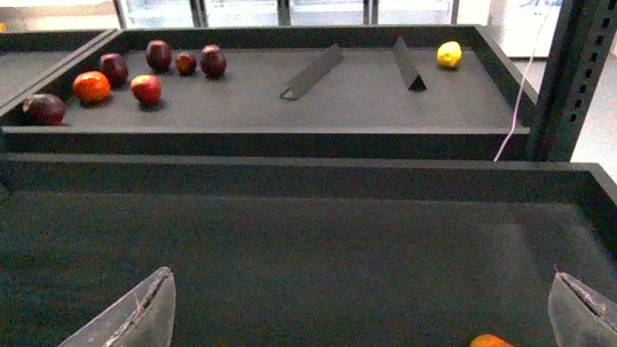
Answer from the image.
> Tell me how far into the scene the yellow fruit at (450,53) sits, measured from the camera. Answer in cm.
127.6 cm
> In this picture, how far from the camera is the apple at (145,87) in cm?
115.4 cm
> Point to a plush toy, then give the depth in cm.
not in this picture
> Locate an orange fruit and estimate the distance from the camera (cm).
(92,85), 118.9 cm
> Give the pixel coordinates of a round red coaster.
not in this picture
